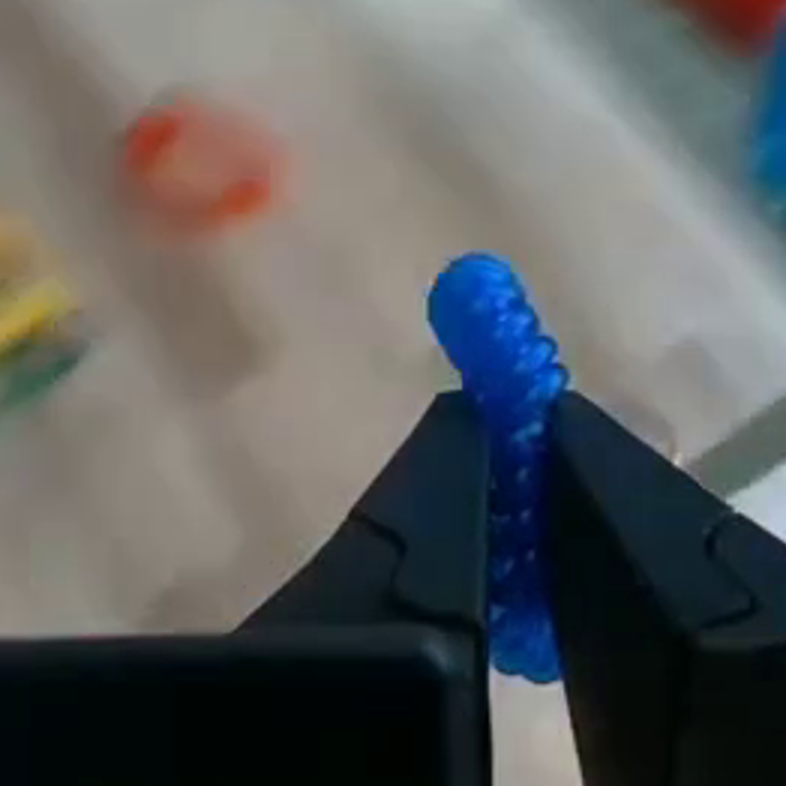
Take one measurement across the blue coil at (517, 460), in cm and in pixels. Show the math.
Real span ~ 4.5 cm
Opposite edges: (481, 256), (557, 678)
Span in the image = sqrt((557 - 481)**2 + (678 - 256)**2) = 429 px
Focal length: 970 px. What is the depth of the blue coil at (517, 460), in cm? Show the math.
Distance = focal length * real span / span in the image = 970 * 4.5 / 429 = 10.2 cm
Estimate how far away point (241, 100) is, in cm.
39.3
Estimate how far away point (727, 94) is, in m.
0.27
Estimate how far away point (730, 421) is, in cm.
38.3
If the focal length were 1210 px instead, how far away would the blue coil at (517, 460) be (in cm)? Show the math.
Distance = focal length * real span / span in the image = 1210 * 4.5 / 429 = 12.7 cm
